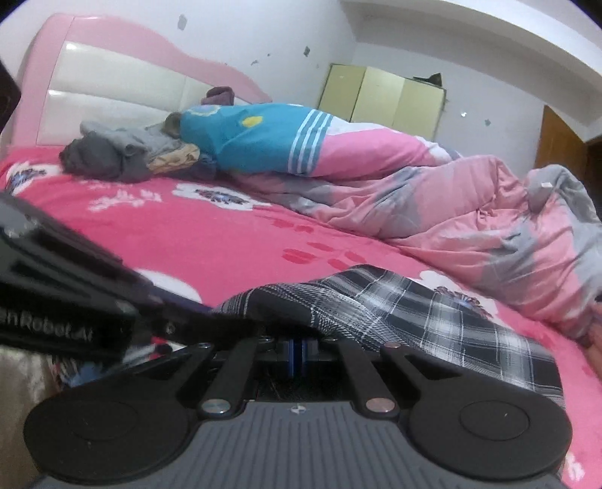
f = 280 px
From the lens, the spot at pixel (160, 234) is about 31.2 centimeters away.
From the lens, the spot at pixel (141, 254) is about 25.0 centimeters away.
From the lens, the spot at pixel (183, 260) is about 26.9 centimeters away.
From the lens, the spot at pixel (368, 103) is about 204.0 centimeters away.
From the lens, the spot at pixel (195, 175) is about 75.9 centimeters away.
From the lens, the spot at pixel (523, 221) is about 56.7 centimeters away.
